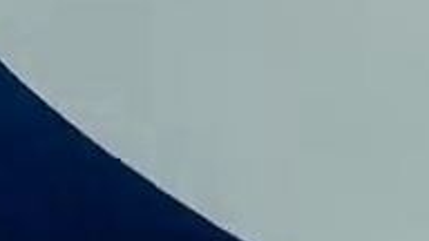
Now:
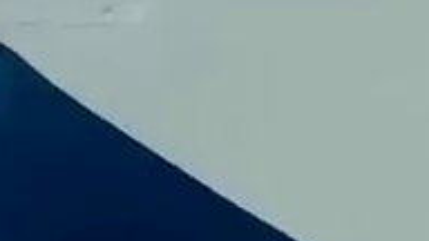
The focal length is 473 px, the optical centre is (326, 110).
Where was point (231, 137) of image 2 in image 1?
[69, 20]
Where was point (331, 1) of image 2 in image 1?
out of view
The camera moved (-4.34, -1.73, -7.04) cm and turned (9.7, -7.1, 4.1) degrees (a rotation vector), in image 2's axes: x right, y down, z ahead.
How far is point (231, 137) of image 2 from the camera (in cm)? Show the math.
Same point in image 1: (69, 20)
Lens distortion: too large to triangulate
Estimated depth ≈ 30.1 cm
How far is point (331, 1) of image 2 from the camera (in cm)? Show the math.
Same point in image 1: out of view, so can't triangulate
Estimated depth ≈ 51.7 cm
